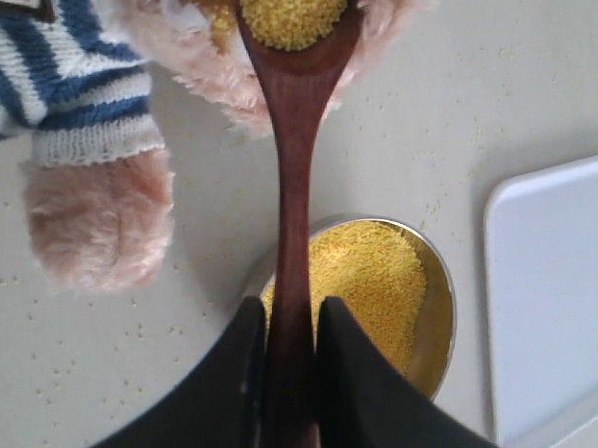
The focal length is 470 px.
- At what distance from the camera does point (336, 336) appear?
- 9.6 centimetres
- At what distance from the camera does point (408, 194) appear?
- 34.4 centimetres
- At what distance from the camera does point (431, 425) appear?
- 6.8 centimetres
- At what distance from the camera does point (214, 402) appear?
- 7.3 centimetres
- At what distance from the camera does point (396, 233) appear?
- 27.7 centimetres
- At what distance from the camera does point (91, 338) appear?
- 25.5 centimetres
